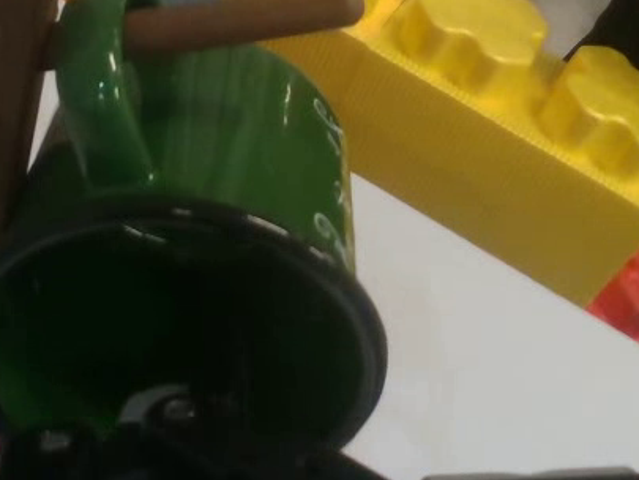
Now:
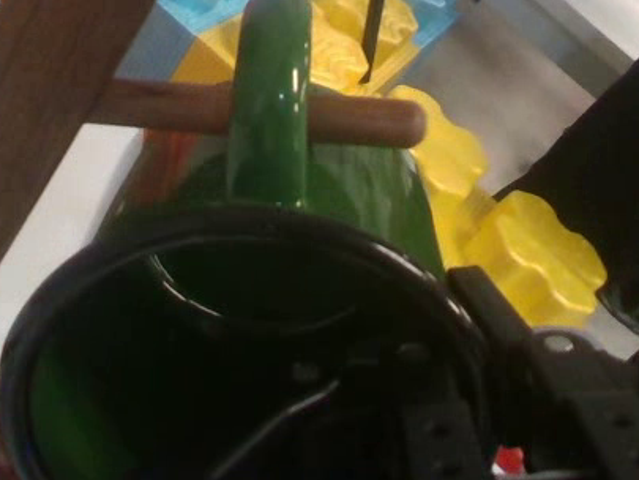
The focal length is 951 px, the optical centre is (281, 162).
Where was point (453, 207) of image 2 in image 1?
[523, 76]
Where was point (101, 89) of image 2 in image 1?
[41, 35]
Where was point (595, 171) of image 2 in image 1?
out of view
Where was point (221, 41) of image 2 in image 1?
out of view
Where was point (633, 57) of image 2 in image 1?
out of view
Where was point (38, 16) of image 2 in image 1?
out of view
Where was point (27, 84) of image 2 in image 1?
out of view
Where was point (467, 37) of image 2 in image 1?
out of view
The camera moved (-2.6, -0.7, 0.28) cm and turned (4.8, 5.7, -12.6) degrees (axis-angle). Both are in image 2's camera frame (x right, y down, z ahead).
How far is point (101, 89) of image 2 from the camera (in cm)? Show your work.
Same point in image 1: (41, 35)
Lens distortion: small
Without the rotation = (41, 35) rotated by (-4.8, -5.7, 12.6) degrees = (-33, 52)
Disparity in x = -33 - 101 = -134 px
Pixels from centre = -33 - 281 = -314 px
Depth = (focal length × move right - pixels from centre × move ahead) / disparity = (951 × (-2.6) - (-314) × 0.28) / (-134) = (-2472.6 - (-87.92)) / (-134) = -2384.68 / (-134) = 17.8 cm
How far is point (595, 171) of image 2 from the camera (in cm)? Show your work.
Same point in image 1: out of view, so can't triangulate
Depth ≈ 94.5 cm
